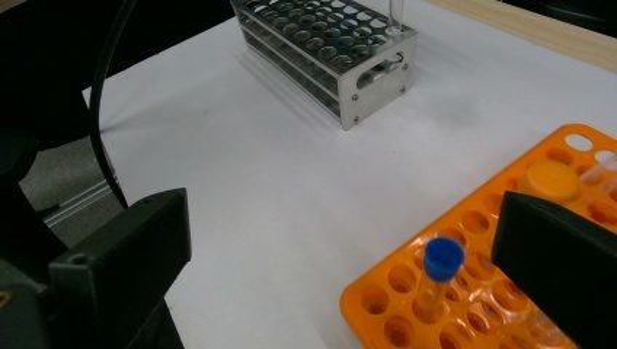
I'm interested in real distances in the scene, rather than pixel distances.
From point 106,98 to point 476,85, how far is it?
50.6cm

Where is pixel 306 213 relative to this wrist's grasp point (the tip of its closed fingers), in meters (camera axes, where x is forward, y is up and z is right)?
(0.189, -0.030, -0.011)

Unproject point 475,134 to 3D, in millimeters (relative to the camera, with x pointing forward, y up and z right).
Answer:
(322, 41, 170)

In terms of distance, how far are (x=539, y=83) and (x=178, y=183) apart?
0.415 meters

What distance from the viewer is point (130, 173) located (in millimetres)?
371

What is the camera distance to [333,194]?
12.15 inches

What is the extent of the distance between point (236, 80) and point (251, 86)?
0.029 metres

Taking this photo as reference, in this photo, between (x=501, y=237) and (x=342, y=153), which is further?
(x=342, y=153)

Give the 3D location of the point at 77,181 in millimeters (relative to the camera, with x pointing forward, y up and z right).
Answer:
(1328, -28, -975)

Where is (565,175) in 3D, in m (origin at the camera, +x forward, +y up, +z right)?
(0.140, 0.000, 0.115)

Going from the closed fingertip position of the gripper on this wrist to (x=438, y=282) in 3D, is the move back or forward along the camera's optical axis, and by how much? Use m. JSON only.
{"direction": "forward", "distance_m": 0.031}

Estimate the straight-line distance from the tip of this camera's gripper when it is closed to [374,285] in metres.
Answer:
0.119

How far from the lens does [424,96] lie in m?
0.365

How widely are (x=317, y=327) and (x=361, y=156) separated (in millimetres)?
170

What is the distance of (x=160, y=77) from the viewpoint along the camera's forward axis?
1.567 ft

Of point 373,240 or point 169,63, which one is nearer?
point 373,240

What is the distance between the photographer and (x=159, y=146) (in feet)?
1.281

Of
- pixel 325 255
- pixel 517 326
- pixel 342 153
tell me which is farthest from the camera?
pixel 342 153

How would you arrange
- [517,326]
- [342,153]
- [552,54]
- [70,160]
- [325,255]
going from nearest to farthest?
1. [517,326]
2. [325,255]
3. [342,153]
4. [552,54]
5. [70,160]

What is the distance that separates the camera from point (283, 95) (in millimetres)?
408

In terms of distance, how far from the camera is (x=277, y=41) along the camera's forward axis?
39.4cm

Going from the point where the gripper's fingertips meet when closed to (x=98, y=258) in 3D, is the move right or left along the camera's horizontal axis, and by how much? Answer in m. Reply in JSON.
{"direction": "left", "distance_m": 0.047}

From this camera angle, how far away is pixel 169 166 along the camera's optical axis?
1.208ft

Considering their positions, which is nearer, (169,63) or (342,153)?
(342,153)

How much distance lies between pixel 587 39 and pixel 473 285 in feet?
1.354

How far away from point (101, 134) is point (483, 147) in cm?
46.5

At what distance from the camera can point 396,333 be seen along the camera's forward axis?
0.625 feet
